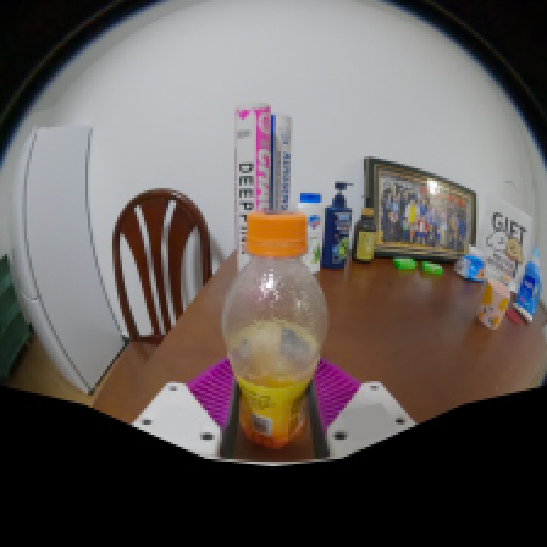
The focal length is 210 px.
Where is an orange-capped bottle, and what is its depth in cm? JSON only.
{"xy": [274, 313], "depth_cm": 9.6}
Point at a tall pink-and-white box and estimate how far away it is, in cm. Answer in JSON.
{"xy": [252, 120], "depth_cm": 30.8}
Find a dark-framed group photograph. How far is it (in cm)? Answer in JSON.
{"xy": [418, 213], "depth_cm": 64.7}
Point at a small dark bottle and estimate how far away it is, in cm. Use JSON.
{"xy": [365, 228], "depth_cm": 59.2}
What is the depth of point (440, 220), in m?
0.64
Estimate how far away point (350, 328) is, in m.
0.35
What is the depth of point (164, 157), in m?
0.66
